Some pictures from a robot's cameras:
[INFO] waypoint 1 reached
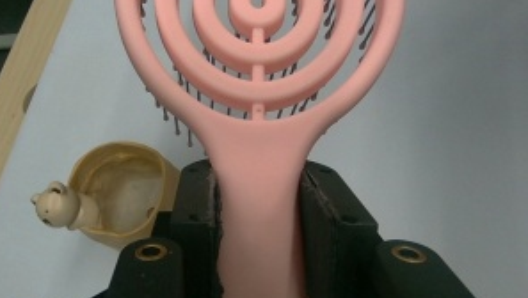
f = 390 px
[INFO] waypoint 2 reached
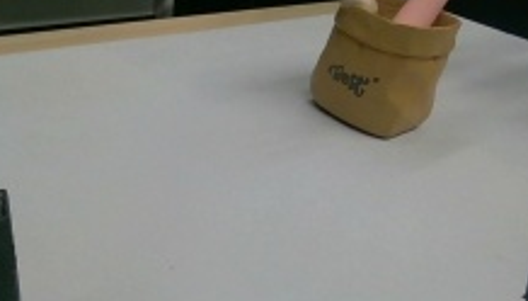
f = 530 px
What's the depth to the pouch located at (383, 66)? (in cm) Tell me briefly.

Close to 33.8 cm.

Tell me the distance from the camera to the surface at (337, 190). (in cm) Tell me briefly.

The camera is 29.8 cm from the surface at (337, 190).

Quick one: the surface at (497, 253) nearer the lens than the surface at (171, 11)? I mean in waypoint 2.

yes

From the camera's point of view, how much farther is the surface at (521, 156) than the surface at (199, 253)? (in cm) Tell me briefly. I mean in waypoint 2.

My estimate is 15.0 cm.

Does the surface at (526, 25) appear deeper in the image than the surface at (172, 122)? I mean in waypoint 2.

yes

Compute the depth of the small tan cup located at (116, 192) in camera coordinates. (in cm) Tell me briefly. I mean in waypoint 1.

Somewhere near 28.9 cm.

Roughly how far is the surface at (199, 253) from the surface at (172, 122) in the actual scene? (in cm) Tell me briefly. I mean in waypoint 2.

Estimated: 12.4 cm.

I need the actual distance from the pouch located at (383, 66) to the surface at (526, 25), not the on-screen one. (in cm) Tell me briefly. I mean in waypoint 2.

The distance is about 51.4 cm.

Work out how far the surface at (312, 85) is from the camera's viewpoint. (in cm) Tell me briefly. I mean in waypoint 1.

8.8 cm, roughly.

